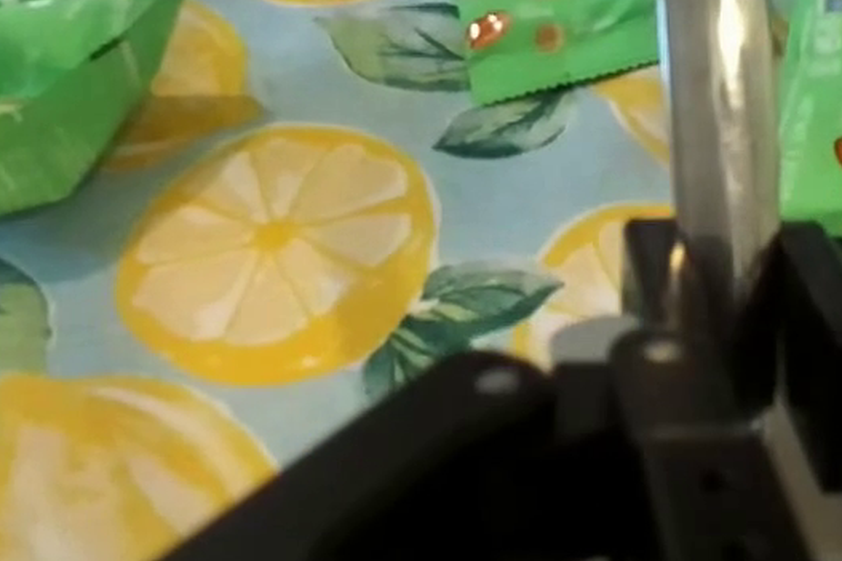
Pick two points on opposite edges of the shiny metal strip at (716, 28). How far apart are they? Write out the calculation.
Physical size ≈ 1.5 cm
Opposite edges: (658, 31), (769, 26)
Apparent size = √((769 − 658)² + (31 − 26)²) = 111 px
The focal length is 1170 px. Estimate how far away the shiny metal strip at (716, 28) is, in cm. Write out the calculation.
Depth = focal length × physical size / apparent size = 1170 × 1.5 / 111 = 15.8 cm
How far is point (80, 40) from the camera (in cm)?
28.5
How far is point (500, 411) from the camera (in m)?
0.114
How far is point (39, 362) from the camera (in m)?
0.269
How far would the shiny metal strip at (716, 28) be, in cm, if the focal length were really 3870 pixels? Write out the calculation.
Depth = focal length × physical size / apparent size = 3870 × 1.5 / 111 = 52.3 cm
